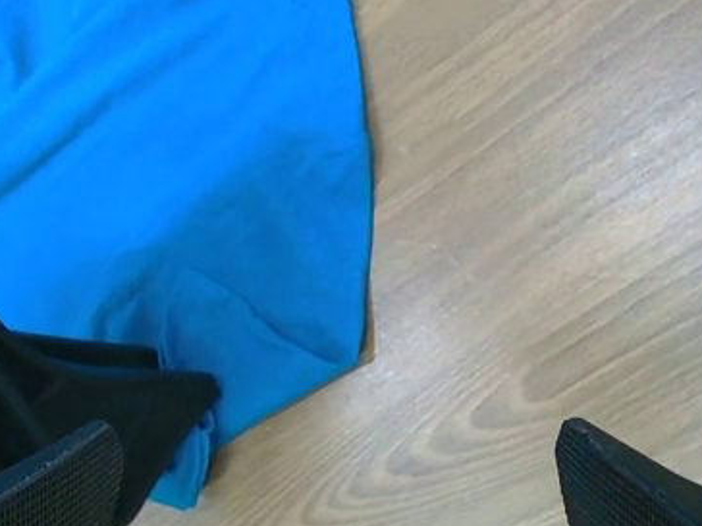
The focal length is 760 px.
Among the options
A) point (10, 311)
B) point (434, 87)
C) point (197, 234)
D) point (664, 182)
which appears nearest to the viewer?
point (664, 182)

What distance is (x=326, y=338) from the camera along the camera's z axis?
0.316 meters

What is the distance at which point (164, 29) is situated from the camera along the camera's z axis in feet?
1.139

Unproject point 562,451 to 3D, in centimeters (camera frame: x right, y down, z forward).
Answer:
(4.1, 3.7, 14.4)

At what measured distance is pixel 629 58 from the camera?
277 millimetres

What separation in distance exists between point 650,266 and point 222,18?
0.205 metres

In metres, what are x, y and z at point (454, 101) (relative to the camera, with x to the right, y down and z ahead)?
(0.040, -0.062, 0.301)

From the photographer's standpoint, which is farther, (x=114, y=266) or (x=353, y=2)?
(x=114, y=266)

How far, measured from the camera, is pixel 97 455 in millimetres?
136

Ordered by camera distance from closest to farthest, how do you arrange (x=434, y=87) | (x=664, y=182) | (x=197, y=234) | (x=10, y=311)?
1. (x=664, y=182)
2. (x=434, y=87)
3. (x=197, y=234)
4. (x=10, y=311)

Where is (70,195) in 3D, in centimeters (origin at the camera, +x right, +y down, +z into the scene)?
(-13.4, -3.2, 36.7)

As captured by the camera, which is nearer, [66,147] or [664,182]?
[664,182]

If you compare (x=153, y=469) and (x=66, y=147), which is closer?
(x=153, y=469)

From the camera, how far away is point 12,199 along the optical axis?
14.98 inches

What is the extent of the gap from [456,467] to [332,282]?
91mm

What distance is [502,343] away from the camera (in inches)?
11.42

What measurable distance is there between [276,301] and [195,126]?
0.086m

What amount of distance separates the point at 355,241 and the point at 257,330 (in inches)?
2.29

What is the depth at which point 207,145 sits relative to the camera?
1.112ft

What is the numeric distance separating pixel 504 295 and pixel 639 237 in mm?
53

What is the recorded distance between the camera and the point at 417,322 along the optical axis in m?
0.303

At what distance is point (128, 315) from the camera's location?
1.155ft
